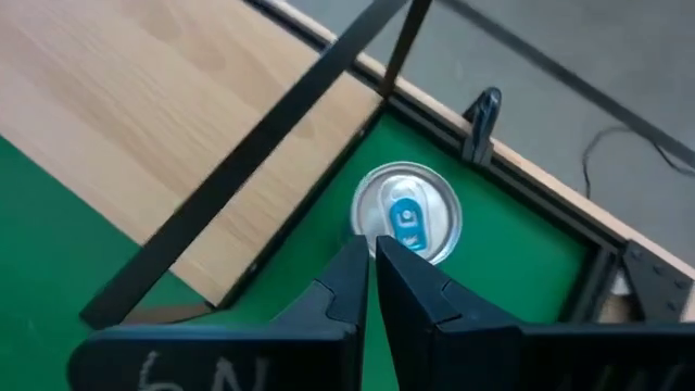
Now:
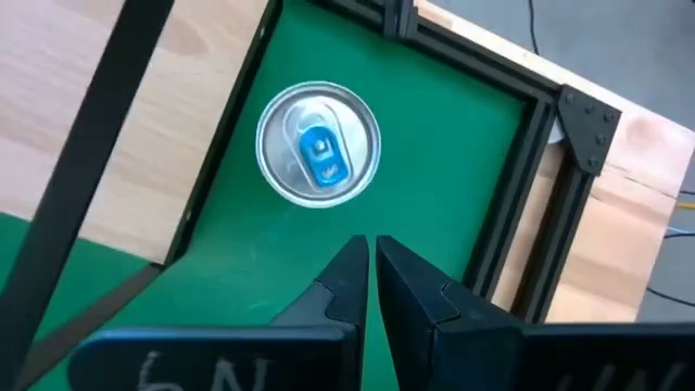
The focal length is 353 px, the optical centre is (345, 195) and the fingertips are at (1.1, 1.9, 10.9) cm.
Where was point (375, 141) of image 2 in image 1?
[455, 225]
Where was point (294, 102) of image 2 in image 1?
[392, 176]
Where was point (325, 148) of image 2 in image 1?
[411, 218]
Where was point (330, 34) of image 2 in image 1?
[413, 149]
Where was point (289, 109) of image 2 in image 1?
[388, 179]
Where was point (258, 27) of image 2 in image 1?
[360, 129]
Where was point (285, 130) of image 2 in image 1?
[380, 195]
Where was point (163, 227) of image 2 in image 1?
[229, 273]
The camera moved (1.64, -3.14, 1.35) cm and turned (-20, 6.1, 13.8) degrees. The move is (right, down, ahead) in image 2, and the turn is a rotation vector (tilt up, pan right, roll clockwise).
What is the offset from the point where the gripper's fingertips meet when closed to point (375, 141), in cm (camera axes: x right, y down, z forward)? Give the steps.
In image 1: (455, 225)
Lens distortion: small
Corrected for the turn = (455, 225) rotated by (20, -6.1, -13.8) degrees = (408, 78)
Disparity in y = 78 - 141 = -63 px
Pixels from centre = 78 - 195 = -117 px
Depth = (focal length × move down - pixels from centre × move ahead) / disparity = (353 × (-3.14) - (-117) × 1.35) / (-63) = (-1108.42 - (-157.95)) / (-63) = -950.47 / (-63) = 15.1 cm
Right of the camera = (x - centre x) × depth / focal length = (375 - 345) × 15.1 / 353 = 1.3 cm
Down from the camera = (y - centre y) × depth / focal length = (141 - 195) × 15.1 / 353 = -2.3 cm
Offset = (right, down, depth) - fingertips = (1.3, -2.3, 15.1) - (1.1, 1.9, 10.9) = (0.2, -4.2, 4.2) cm
Would closing now pinch that exact spot? no
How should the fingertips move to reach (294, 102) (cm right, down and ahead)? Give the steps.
In image 1: (392, 176)
Lens distortion: small
Corrected for the turn = (392, 176) rotated by (20, -6.1, -13.8) degrees = (335, 39)
Disparity in y = 39 - 102 = -63 px
Pixels from centre = 39 - 195 = -156 px
Depth = (focal length × move down - pixels from centre × move ahead) / disparity = (353 × (-3.14) - (-156) × 1.35) / (-63) = (-1108.42 - (-210.6)) / (-63) = -897.82 / (-63) = 14.3 cm
Right of the camera = (x - centre x) × depth / focal length = (294 - 345) × 14.3 / 353 = -2.1 cm
Down from the camera = (y - centre y) × depth / focal length = (102 - 195) × 14.3 / 353 = -3.8 cm
Offset = (right, down, depth) - fingertips = (-2.1, -3.8, 14.3) - (1.1, 1.9, 10.9) = (-3.2, -5.7, 3.4) cm
Would closing now pinch that exact spot? no
